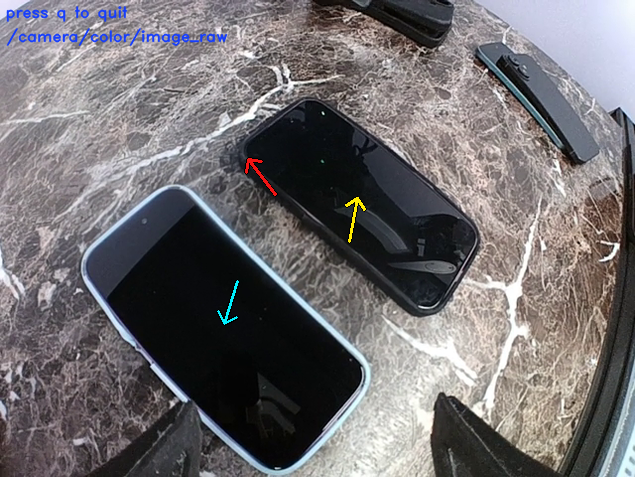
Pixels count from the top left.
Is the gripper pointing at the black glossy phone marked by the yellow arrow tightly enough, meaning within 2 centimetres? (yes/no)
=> no
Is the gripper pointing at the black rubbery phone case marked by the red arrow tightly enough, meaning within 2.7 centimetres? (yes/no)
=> no
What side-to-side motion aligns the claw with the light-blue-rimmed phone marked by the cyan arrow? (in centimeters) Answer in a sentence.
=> It's 4.3 centimetres left.
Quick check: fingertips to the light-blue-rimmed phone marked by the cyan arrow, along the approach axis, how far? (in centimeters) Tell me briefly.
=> Something like 6.2 centimetres.
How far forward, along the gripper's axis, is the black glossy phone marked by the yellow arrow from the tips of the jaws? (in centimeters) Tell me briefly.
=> 12.5 centimetres in the pointing direction.
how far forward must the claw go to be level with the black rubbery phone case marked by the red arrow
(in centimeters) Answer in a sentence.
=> That'd be 13.3 centimetres.
